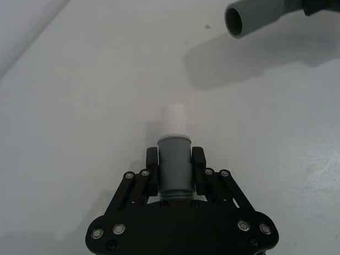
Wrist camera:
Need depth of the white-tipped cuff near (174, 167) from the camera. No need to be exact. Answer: 14 cm
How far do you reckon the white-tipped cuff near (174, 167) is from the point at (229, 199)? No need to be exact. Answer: 4 cm
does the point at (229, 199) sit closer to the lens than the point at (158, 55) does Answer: yes
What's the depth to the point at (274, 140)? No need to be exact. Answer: 18 cm
